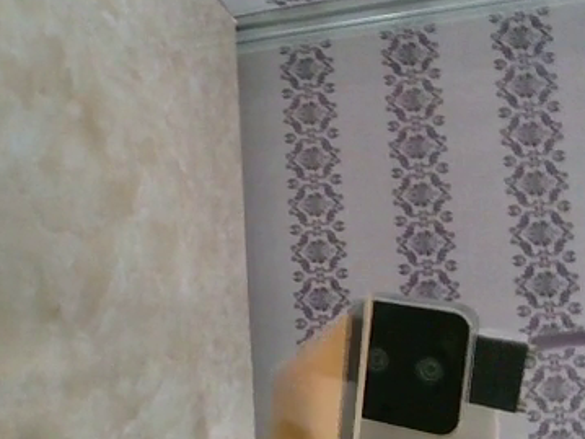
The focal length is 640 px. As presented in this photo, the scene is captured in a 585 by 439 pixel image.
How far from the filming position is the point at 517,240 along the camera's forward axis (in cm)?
75.1

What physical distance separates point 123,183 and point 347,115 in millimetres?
418

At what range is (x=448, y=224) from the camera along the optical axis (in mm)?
772

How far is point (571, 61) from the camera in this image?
2.509 ft

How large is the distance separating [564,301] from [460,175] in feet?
0.616

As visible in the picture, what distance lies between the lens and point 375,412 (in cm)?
21.7

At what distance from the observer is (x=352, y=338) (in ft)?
0.708

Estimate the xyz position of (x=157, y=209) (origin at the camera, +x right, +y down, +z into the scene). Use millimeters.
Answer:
(-110, -8, 520)

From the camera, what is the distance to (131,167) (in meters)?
0.480

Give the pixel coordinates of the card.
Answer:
[312, 392]

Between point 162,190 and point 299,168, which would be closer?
point 162,190

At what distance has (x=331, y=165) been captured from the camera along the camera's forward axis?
0.817 metres

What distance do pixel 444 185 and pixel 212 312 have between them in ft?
1.088

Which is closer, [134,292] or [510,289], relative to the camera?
[134,292]

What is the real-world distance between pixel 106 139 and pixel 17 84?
98mm

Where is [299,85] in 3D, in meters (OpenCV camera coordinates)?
(0.008, -0.173, 0.843)

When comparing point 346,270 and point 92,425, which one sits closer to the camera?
point 92,425

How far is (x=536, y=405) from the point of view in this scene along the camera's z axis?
71.9 cm
